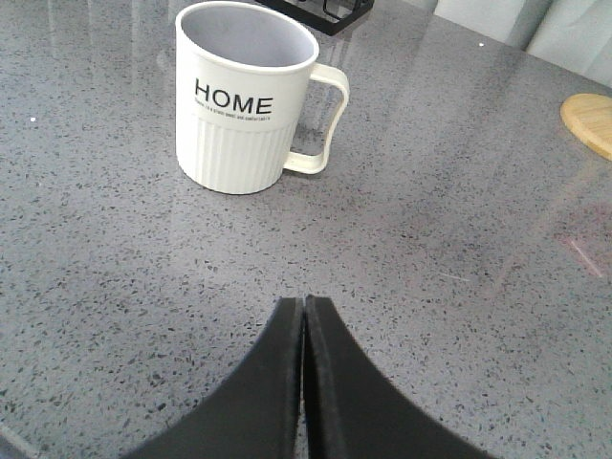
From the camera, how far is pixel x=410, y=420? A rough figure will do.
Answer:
About 7 centimetres from the camera.
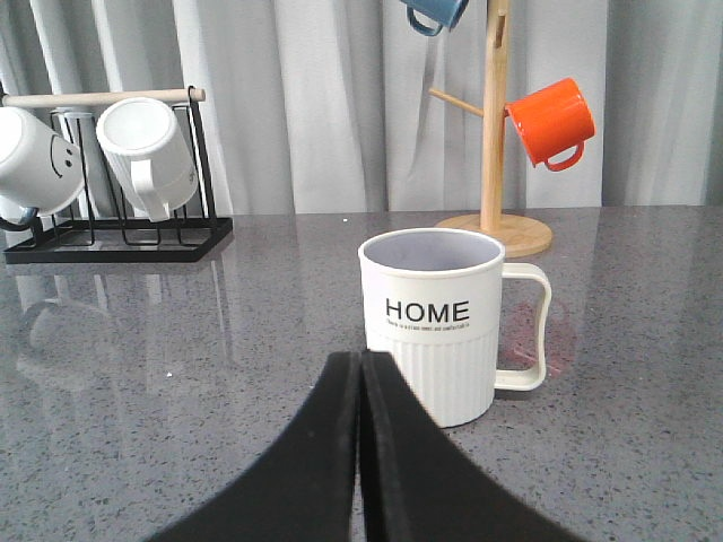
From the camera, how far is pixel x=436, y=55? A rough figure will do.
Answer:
About 70 centimetres from the camera.
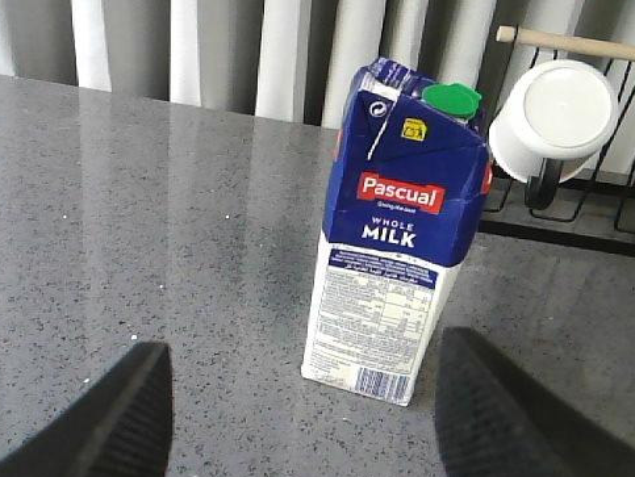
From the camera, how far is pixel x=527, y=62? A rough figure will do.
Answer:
About 66 centimetres from the camera.
